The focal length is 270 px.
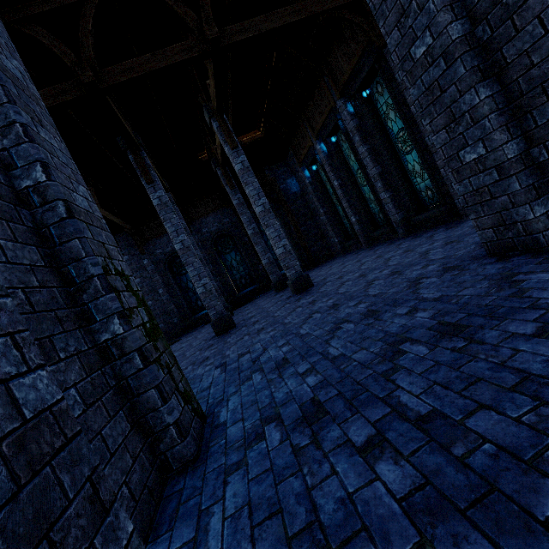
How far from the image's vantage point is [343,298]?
577 centimetres

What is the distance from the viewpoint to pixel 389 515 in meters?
1.28

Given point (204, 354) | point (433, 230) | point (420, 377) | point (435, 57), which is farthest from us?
point (433, 230)

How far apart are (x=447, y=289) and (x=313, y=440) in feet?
8.81

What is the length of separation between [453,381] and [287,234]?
15839 millimetres

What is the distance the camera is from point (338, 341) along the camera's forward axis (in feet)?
11.9

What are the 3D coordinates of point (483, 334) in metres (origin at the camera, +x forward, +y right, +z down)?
(2.27, 1.73, 0.49)

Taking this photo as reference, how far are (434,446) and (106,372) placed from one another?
8.01ft

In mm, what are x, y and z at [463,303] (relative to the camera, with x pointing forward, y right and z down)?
(2967, 2044, 311)

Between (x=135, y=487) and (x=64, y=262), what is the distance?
1.89 metres

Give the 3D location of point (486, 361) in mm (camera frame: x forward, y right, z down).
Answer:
(1943, 1503, 616)

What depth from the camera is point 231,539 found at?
156 centimetres

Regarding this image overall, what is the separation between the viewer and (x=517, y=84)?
301 centimetres

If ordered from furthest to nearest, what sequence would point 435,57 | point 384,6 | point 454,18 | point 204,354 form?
point 204,354
point 384,6
point 435,57
point 454,18

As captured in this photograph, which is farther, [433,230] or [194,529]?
[433,230]

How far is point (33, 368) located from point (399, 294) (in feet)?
14.1

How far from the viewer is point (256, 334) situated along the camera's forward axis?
6465 mm

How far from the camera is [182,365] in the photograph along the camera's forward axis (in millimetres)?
7234

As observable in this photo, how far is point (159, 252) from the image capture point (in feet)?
53.8

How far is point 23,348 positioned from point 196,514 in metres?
1.56

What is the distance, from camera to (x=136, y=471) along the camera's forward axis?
2080 millimetres

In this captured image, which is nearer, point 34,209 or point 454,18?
point 34,209

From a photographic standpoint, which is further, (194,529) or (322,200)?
(322,200)
